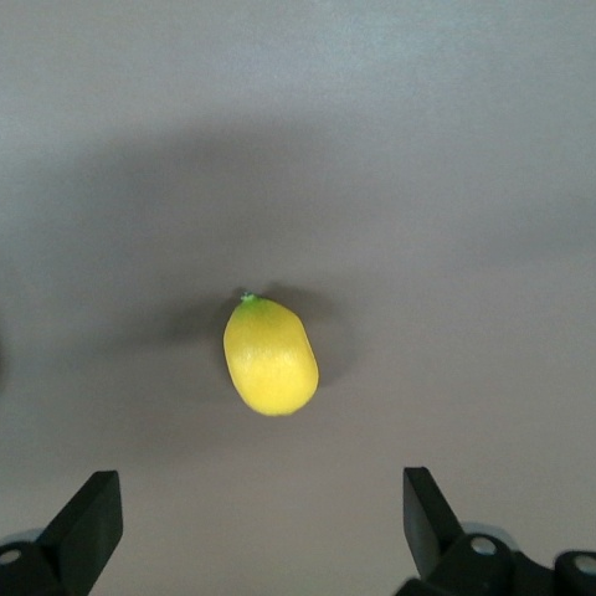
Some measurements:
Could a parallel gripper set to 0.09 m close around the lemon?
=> yes
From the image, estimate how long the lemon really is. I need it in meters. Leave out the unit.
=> 0.089
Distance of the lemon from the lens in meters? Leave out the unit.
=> 0.314
